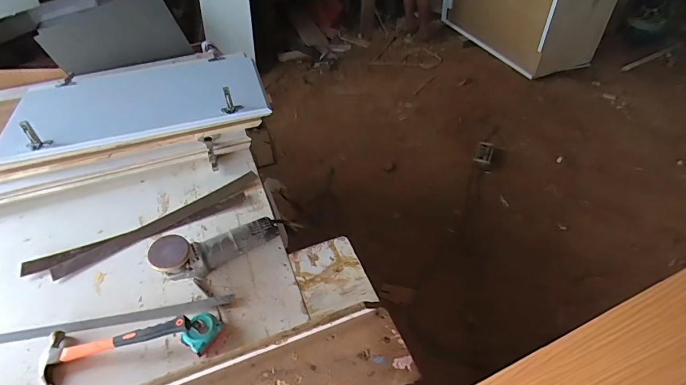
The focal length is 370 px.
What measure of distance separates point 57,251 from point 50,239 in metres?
0.053

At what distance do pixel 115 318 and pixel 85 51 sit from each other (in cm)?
136.0

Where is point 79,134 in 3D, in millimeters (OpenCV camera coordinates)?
(-763, -169, 1069)

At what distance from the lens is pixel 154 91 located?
3.877ft

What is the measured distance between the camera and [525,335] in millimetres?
1544

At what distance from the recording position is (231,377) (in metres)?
0.651

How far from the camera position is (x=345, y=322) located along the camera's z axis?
0.714 metres

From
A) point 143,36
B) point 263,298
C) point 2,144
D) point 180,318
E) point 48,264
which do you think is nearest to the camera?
point 180,318

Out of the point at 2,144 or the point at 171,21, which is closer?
the point at 2,144

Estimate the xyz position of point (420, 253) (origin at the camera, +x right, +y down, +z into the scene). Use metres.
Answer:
(0.378, 0.300, 1.813)

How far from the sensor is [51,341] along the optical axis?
70.4 centimetres

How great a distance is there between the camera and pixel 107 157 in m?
1.049

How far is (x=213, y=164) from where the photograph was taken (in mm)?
1063

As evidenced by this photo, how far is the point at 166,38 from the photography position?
166.0 cm

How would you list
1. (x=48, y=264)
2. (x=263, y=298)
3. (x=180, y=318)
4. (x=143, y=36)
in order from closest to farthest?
(x=180, y=318) → (x=263, y=298) → (x=48, y=264) → (x=143, y=36)

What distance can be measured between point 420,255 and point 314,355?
1214mm

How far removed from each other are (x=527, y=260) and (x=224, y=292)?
151.8 cm

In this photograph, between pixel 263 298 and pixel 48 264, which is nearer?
pixel 263 298

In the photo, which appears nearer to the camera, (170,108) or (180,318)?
(180,318)

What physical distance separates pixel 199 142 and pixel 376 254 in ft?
3.370

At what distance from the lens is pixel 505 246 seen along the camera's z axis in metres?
1.845

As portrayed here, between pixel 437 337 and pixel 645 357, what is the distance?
1.194 m

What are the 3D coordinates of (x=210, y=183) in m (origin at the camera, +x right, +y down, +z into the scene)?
(-0.375, -0.025, 1.044)
